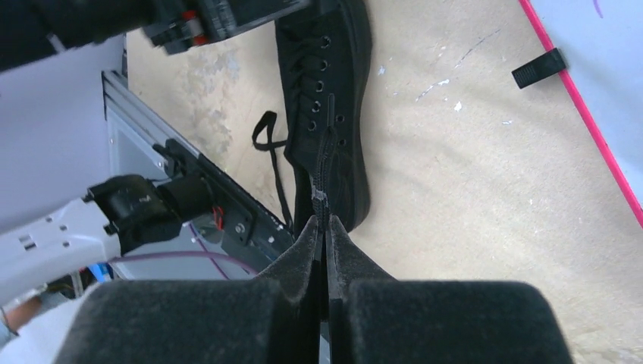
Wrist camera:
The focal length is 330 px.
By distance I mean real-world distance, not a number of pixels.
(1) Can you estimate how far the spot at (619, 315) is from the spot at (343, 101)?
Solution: 26.0 centimeters
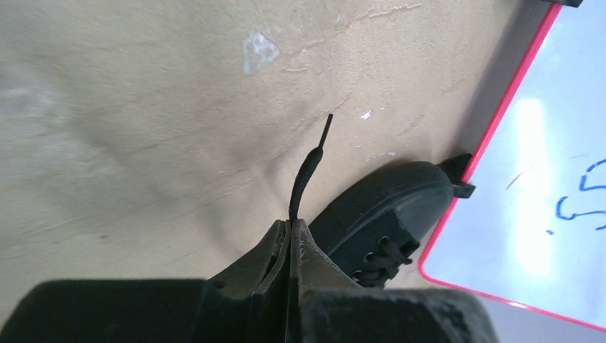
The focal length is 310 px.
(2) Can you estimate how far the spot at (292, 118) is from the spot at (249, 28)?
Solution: 5.0 centimeters
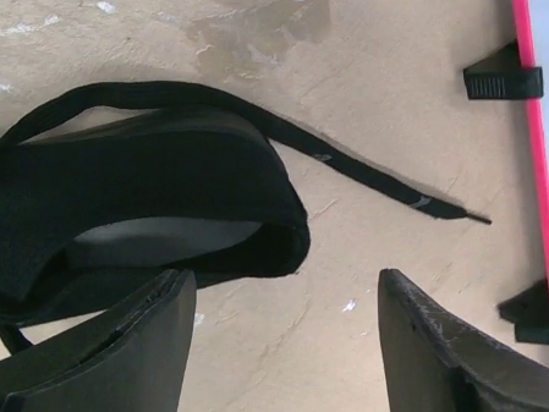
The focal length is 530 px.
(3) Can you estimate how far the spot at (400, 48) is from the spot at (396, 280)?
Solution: 12.9 centimeters
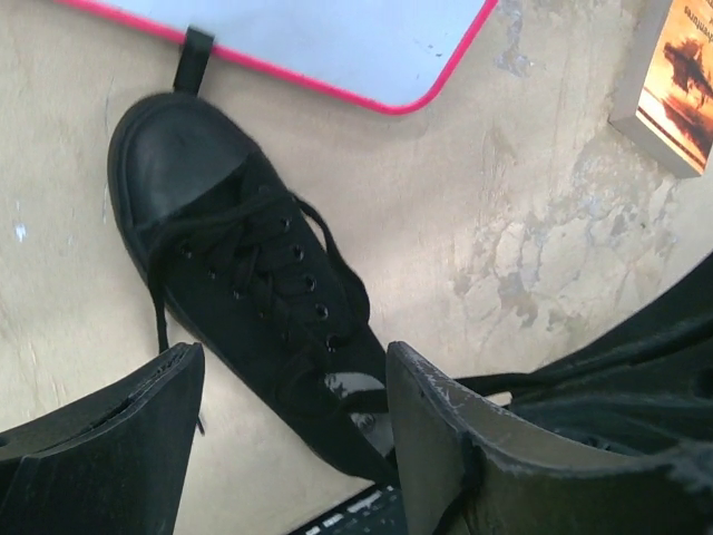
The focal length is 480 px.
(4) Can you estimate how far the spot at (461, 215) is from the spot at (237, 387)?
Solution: 19.3 centimeters
